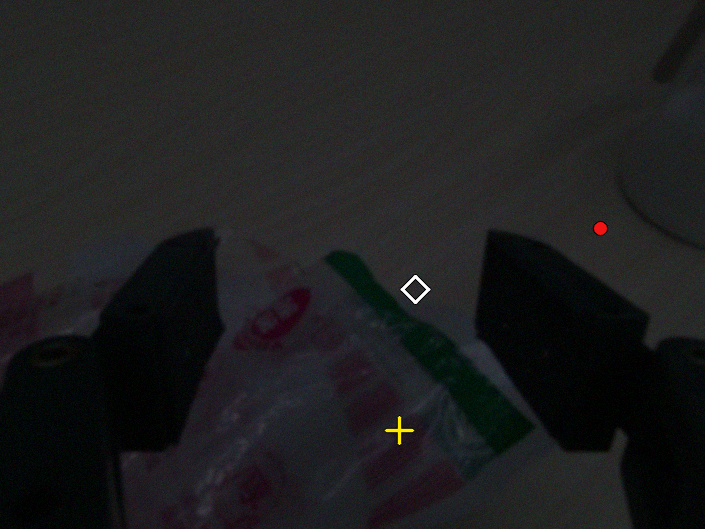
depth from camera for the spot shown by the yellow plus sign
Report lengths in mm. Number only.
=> 123
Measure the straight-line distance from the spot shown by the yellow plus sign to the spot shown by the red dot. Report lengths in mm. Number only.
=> 163
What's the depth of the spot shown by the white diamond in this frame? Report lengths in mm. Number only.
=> 206
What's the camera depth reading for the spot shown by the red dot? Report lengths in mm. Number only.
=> 233
